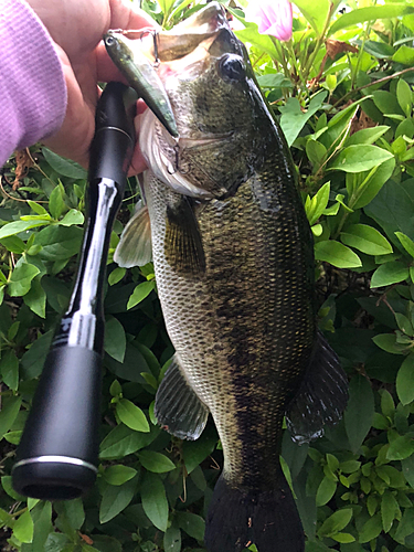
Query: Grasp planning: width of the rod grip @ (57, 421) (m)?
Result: 0.028m
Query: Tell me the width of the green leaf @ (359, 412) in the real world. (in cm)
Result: 2.2cm
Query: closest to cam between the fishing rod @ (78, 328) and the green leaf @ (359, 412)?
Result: the fishing rod
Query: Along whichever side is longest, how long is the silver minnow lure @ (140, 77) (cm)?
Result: 6.7cm
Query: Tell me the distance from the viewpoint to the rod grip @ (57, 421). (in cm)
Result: 19.0cm
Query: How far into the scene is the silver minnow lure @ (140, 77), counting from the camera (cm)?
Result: 26.4cm
